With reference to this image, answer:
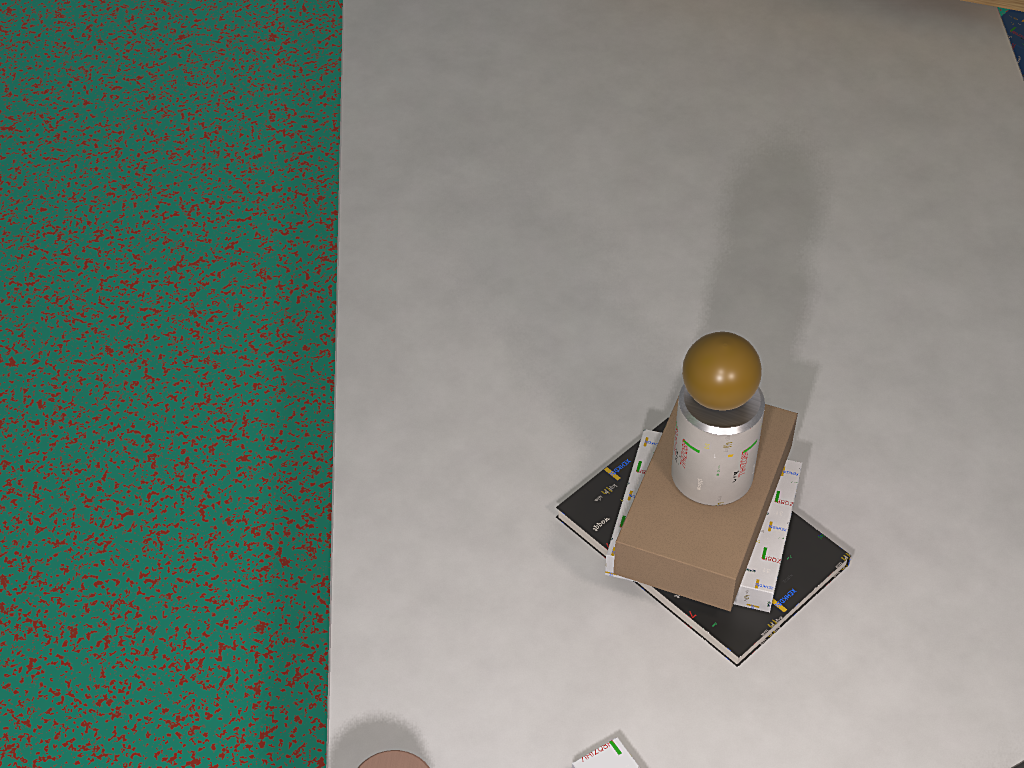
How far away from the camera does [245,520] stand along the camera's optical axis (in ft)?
8.208

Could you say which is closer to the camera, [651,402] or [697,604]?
[697,604]

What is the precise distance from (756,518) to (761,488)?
3.4cm

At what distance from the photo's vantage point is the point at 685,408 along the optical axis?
4.897 feet

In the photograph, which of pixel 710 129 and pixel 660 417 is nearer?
pixel 660 417

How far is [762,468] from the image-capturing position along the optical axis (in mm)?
1587

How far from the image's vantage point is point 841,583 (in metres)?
1.627

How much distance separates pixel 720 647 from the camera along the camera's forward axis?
1577 millimetres

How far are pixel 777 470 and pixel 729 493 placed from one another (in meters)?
0.074

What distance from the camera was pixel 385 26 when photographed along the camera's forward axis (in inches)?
85.05

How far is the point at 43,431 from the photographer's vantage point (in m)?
2.610

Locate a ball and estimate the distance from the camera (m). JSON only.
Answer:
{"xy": [722, 371], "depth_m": 1.441}

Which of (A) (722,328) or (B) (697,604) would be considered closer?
(B) (697,604)

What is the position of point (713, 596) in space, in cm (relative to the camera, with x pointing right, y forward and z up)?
(17.8, 154.2, -18.8)

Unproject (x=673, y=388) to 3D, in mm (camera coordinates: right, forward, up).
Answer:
(165, 1781, -5)

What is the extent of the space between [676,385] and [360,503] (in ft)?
1.140

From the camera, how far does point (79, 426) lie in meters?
2.615

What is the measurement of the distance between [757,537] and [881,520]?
0.152m
